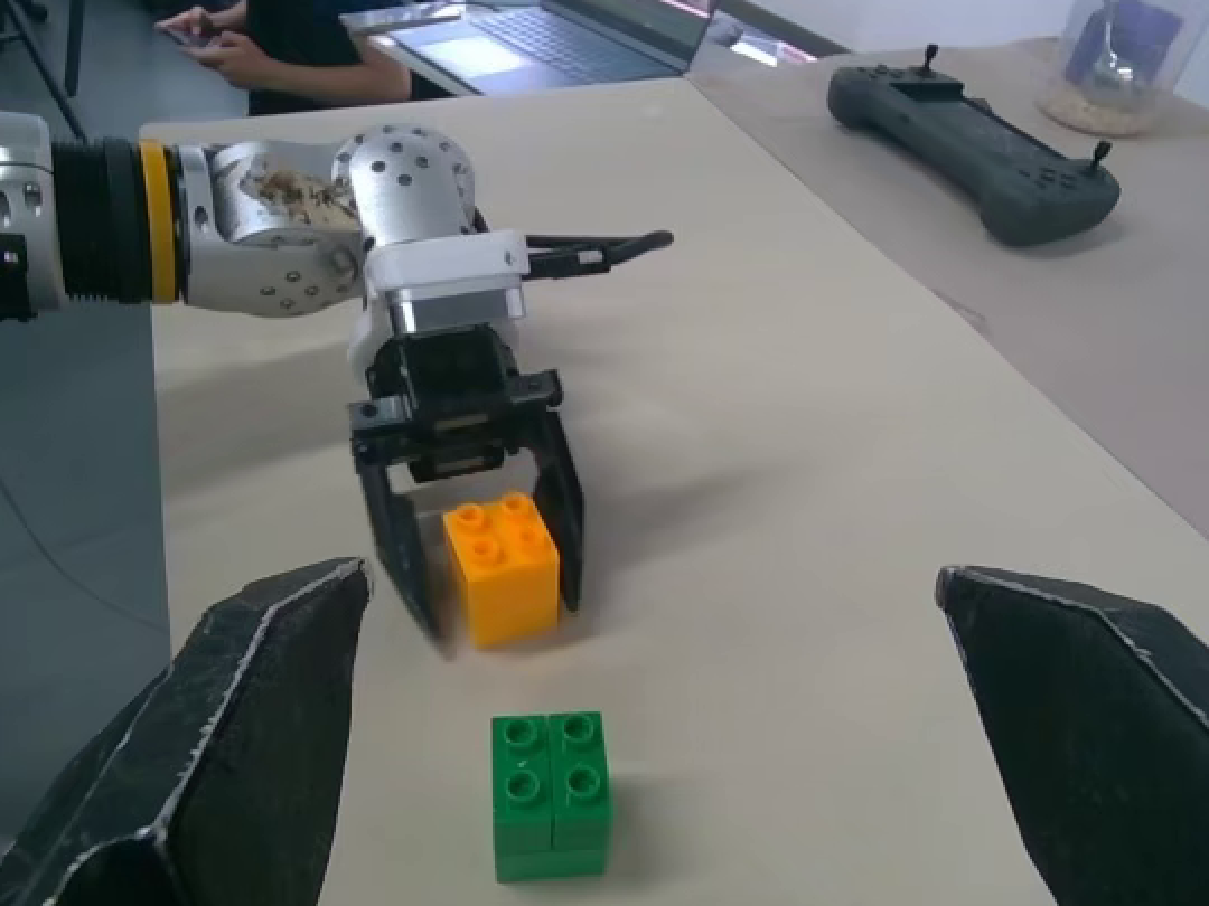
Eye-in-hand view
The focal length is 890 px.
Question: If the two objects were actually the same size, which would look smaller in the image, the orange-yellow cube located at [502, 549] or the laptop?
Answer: The laptop.

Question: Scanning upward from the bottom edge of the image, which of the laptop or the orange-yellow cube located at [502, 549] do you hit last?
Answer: The laptop.

